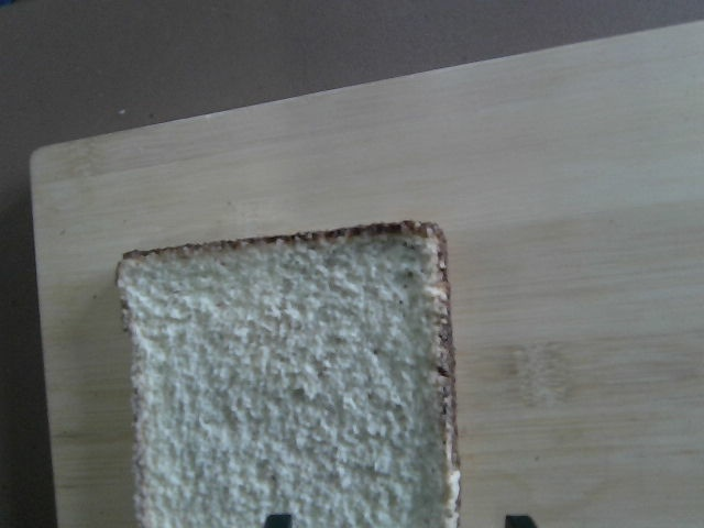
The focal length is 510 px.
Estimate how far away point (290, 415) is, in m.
0.162
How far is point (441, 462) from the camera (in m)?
0.154
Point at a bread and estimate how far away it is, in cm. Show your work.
Position in the image: (294, 360)
Opposite edges: (134, 398), (454, 372)
Span in the image = sqrt((454 - 134)^2 + (398 - 372)^2) = 321 px
Physical span: about 10.7 cm
Depth = focal length * physical span / span in the image = 510 * 10.7 / 321 = 17.0 cm
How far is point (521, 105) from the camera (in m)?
0.166
